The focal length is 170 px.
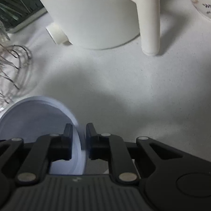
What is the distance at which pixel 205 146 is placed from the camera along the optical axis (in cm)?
18.2

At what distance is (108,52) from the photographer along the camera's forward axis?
26.3 centimetres

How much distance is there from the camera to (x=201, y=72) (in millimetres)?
216

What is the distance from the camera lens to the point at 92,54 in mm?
269

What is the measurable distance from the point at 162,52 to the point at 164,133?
0.12m

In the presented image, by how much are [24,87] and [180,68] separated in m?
0.26

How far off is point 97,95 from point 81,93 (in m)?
0.03

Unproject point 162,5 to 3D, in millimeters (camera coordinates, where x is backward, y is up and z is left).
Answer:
(-276, 184, -117)

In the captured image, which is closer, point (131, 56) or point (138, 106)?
point (138, 106)

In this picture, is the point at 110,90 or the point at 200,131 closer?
the point at 200,131

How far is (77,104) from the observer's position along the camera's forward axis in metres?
0.24

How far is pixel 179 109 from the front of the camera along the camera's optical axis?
207 millimetres

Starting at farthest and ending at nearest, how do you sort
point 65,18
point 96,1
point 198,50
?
1. point 198,50
2. point 65,18
3. point 96,1

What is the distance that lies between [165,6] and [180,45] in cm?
10.0

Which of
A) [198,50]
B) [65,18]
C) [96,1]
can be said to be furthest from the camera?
[198,50]

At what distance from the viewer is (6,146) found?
7.9 centimetres

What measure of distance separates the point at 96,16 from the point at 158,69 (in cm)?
11.2

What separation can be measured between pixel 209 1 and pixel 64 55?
0.26m

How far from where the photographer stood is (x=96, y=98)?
0.24m

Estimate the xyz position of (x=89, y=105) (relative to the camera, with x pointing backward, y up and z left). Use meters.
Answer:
(-0.237, 0.000, 0.021)

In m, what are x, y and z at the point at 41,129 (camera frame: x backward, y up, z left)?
(-0.187, -0.029, 0.073)

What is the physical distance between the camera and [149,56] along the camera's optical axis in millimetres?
244
